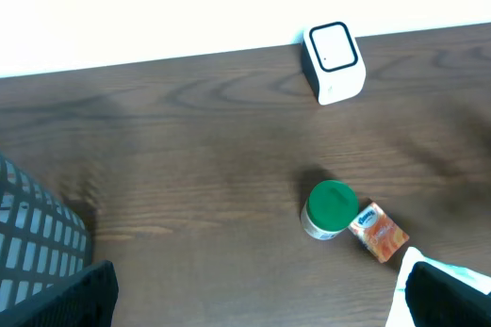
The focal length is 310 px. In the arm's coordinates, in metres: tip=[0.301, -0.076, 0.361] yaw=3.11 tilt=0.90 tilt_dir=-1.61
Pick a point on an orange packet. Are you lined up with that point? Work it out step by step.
Orange packet: pixel (373, 226)
Spot straight below the gripper: (252, 306)
Gap right in the image ≈ 0.176 m
Gap up in the image ≈ 0.109 m
Image right, in the arm's axes = (cos(yaw), sin(yaw)) = (cos(3.11), sin(3.11)) = (-1.000, 0.032)
Image up, in the arm's axes = (-sin(yaw), cos(yaw)) = (-0.032, -1.000)
Move = gap right * image right + gap up * image up = 0.176 * (-1.000, 0.032) + 0.109 * (-0.032, -1.000) = (-0.179, -0.103) m
New position = tip + move = (0.301, -0.076) + (-0.179, -0.103) = (0.122, -0.179) m
Length of the move = sqrt((-0.179)^2 + (-0.103)^2) = 0.207 m
Lined up (within 0.02 m)? 0.207 >= 0.02, so no
